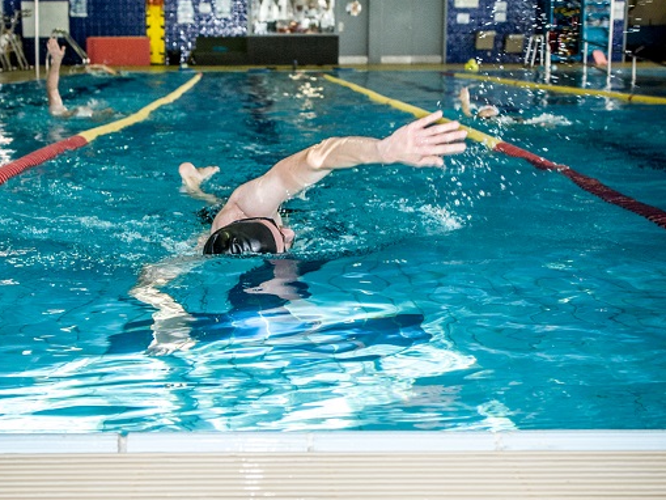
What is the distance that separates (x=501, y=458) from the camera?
5.38ft

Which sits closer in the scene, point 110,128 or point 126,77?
point 110,128

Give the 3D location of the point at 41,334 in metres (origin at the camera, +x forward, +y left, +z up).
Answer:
(2.88, 0.96, -0.28)

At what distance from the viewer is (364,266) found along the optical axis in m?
3.73

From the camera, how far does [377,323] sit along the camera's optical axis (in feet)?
9.84

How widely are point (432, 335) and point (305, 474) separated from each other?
1379 mm

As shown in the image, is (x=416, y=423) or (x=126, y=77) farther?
(x=126, y=77)

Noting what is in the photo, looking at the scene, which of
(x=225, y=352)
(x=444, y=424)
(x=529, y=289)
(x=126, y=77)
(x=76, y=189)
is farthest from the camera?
(x=126, y=77)

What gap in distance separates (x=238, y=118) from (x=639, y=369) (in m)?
8.31

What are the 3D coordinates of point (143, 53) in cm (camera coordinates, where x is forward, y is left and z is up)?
(2183, 472, 490)

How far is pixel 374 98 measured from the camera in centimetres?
1252

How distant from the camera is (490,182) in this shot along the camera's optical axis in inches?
239

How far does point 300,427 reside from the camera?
219 centimetres

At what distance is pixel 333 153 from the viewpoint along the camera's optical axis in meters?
3.05

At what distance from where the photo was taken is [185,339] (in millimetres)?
2832

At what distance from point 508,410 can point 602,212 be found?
2.91 metres

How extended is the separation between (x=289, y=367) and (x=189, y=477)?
1.03 metres

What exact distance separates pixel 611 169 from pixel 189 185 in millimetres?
3205

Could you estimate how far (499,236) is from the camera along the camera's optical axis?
173 inches

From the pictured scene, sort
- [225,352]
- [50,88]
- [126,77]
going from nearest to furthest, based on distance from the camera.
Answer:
[225,352], [50,88], [126,77]

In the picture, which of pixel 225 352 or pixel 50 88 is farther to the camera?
pixel 50 88

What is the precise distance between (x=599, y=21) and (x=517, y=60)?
2.26 m

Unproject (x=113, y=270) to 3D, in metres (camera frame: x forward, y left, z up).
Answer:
(3.67, 0.92, -0.08)
